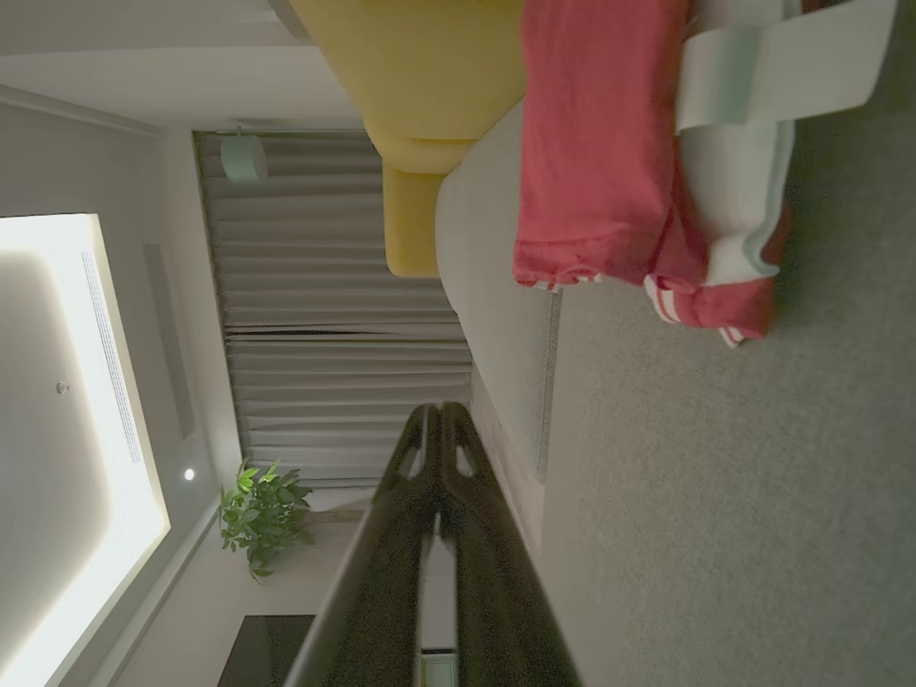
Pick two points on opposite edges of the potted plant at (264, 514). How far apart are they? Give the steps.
Physical size ≈ 73.3 cm
Edge pixels: (224, 547), (300, 486)
Size in pixels = √((300 - 224)² + (547 - 486)²) = 97 px
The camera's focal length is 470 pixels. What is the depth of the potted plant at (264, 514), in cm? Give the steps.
Depth = focal length · physical size / size in pixels = 470 · 73.3 / 97 = 355.2 cm
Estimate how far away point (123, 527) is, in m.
2.80
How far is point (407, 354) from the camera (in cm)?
392.4
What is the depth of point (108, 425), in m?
2.67
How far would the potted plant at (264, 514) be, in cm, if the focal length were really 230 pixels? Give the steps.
Depth = focal length · physical size / size in pixels = 230 · 73.3 / 97 = 173.8 cm
